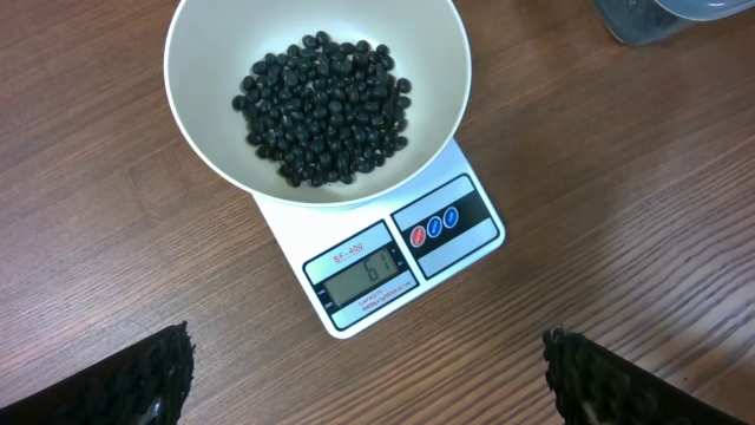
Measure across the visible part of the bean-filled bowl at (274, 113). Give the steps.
Actual size: about 15.8 cm
Edges: (170, 103), (465, 103)
Size in the image = 465 - 170 = 295 px
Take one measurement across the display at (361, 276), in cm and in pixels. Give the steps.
Actual size: about 5.1 cm
Edges: (331, 295), (392, 259)
Size in the image = sqrt((392 - 331)^2 + (295 - 259)^2) = 71 px
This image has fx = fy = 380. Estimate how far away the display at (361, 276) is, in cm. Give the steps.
Distance from the camera = focal length * actual size / size in the image = 380 * 5.1 / 71 = 27.3 cm
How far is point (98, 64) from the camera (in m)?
0.306
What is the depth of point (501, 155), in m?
0.320
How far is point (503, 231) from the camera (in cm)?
29.2
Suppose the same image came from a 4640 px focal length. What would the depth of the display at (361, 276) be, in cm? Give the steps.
Distance from the camera = focal length * actual size / size in the image = 4640 * 5.1 / 71 = 333.3 cm
